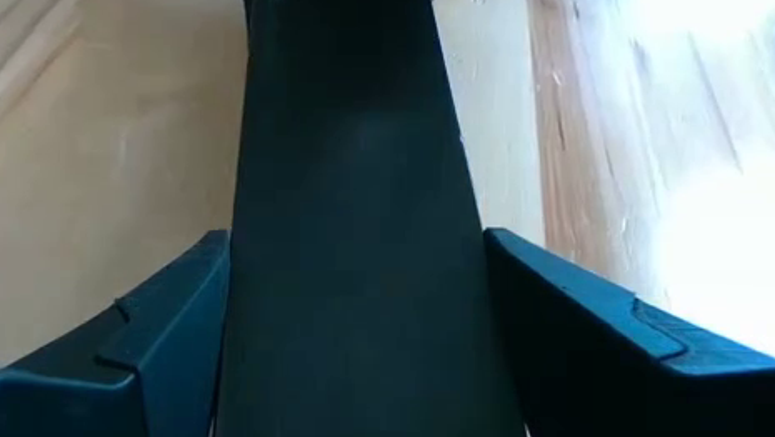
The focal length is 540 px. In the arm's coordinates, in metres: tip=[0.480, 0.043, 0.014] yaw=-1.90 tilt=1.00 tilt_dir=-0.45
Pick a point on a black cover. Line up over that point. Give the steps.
Black cover: pixel (352, 170)
Spot straight below the gripper: (376, 260)
Error right in the image ≈ -0.007 m
Error up in the image ≈ 0.012 m
Image right, in the arm's axes = (cos(yaw), sin(yaw)) = (cos(-1.90), sin(-1.90)) = (-0.323, -0.946)
Image up, in the arm's axes = (-sin(yaw), cos(yaw)) = (0.946, -0.323)
Move = error right · image right + error up · image up = -0.007 · (-0.323, -0.946) + 0.012 · (0.946, -0.323) = (0.014, 0.003) m
Goal = tip + move = (0.480, 0.043) + (0.014, 0.003) = (0.494, 0.046) m
Distance to move = √(0.014² + 0.003²) = 0.014 m
Already lined up (within 0.02 m)? 0.014 < 0.02, so yes
